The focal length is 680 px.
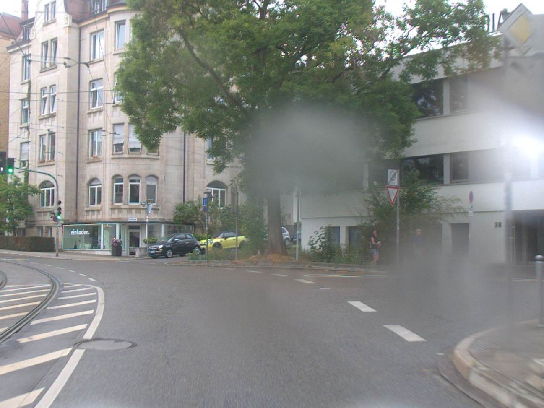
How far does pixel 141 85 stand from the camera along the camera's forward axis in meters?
31.1

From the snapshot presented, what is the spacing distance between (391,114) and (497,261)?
27.3 ft

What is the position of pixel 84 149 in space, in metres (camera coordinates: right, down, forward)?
(-14.77, -4.07, 52.79)

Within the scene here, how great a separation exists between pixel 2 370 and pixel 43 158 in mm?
50664

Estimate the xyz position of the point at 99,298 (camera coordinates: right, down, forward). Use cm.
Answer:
(-360, 189, 1397)

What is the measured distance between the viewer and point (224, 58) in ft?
81.0

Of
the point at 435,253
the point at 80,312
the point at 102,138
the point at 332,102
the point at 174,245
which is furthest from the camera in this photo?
the point at 102,138

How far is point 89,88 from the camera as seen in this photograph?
5275 centimetres

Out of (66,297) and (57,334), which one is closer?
(57,334)

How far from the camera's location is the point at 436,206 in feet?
107

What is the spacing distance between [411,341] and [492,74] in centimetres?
2478

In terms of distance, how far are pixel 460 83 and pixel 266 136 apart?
10637 mm

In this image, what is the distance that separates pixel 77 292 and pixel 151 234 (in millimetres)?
39800

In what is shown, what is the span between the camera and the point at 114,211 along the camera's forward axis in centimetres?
4950

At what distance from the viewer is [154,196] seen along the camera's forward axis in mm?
54939

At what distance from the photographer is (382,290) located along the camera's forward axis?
15.3 meters

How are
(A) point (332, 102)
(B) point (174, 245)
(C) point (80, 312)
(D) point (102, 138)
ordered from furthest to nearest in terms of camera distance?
(D) point (102, 138), (B) point (174, 245), (A) point (332, 102), (C) point (80, 312)

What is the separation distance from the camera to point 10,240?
52.3 m

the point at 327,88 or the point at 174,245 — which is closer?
the point at 327,88

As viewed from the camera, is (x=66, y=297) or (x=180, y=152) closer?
(x=66, y=297)

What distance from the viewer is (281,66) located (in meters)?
26.1

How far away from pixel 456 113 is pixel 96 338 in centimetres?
2614

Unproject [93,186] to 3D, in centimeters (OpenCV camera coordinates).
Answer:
(-1391, -131, 5223)
